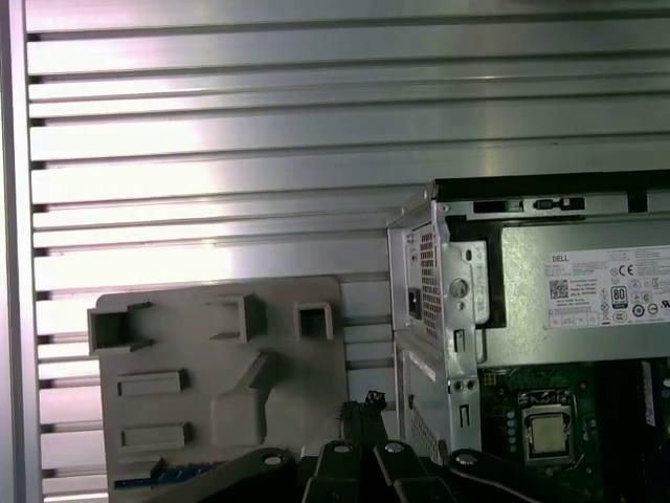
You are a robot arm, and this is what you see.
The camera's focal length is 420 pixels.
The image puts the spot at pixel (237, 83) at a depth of 15 in.
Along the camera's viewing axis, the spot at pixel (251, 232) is 15 in out.
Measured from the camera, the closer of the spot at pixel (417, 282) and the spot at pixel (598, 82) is the spot at pixel (417, 282).
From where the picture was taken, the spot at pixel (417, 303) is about 13 in away.
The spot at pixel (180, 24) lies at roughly 15 in from the camera.
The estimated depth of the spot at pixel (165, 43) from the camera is 15 in.
